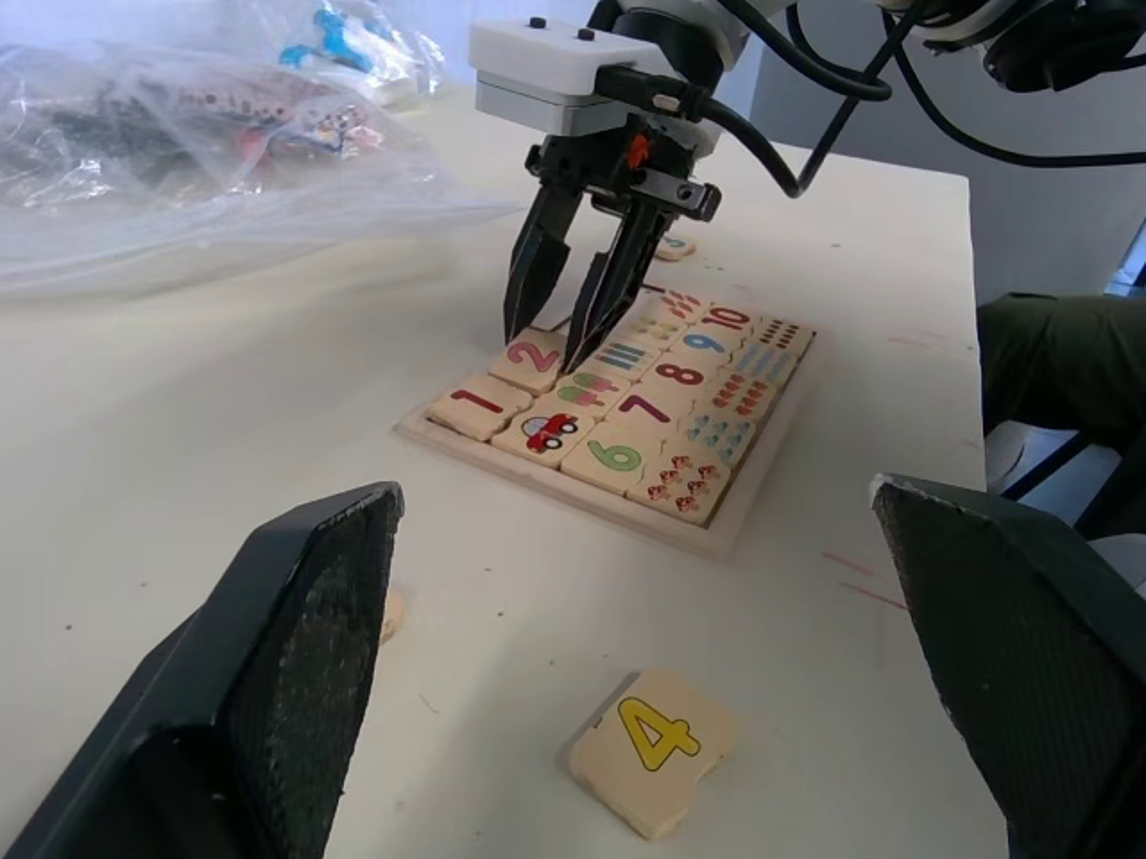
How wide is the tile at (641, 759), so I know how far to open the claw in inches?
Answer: roughly 1 inch
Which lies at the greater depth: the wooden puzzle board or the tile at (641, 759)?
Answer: the wooden puzzle board
